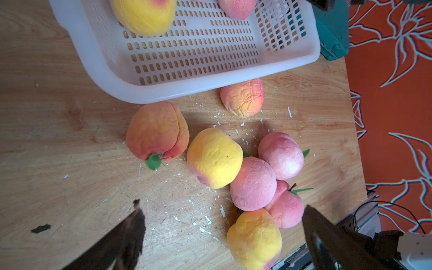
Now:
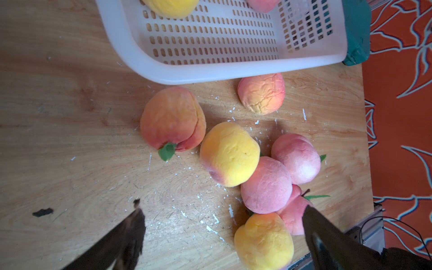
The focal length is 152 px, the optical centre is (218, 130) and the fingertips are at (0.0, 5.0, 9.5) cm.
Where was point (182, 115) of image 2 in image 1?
[163, 127]
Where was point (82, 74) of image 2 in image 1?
[69, 97]
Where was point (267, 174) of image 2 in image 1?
[251, 173]
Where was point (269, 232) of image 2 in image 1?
[257, 227]
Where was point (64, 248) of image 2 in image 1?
[63, 260]
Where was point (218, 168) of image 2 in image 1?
[203, 173]
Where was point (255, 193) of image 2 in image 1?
[242, 192]
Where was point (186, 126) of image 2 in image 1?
[168, 137]
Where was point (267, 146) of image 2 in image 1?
[254, 146]
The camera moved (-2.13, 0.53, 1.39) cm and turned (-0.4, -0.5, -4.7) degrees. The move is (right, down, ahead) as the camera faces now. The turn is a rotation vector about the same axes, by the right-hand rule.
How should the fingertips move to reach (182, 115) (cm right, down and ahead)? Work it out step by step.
In image 1: (163, 127)
Lens distortion: small
Corrected for the turn = (163, 127) rotated by (0.4, 0.5, 4.7) degrees = (165, 122)
Disparity in x = 165 - 182 = -17 px
Pixels from centre = 165 - 218 = -53 px
Depth = (focal length * move right - pixels from centre * move ahead) / disparity = (152 * (-2.13) - (-53) * 1.39) / (-17) = (-323.76 - (-73.67)) / (-17) = -250.09 / (-17) = 14.7 cm
Right of the camera = (x - centre x) * depth / focal length = (182 - 218) * 14.7 / 152 = -3.5 cm
Down from the camera = (y - centre y) * depth / focal length = (115 - 130) * 14.7 / 152 = -1.5 cm
From the fingertips = (right, down, depth) - fingertips = (-3.5, -1.5, 14.7) - (0.0, 5.0, 9.5) = (-3.5, -6.5, 5.2) cm
Between the fingers? no
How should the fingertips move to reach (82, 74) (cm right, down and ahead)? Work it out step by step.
In image 1: (69, 97)
Lens distortion: small, but non-square pixels can throw off triangulation
Depth by eye ≈ 16.7 cm
Right of the camera ≈ -15.0 cm
Down from the camera ≈ -5.8 cm
From the fingertips = (right, down, depth) - fingertips = (-15.0, -5.8, 16.7) - (0.0, 5.0, 9.5) = (-15.0, -10.8, 7.2) cm
Between the fingers? no
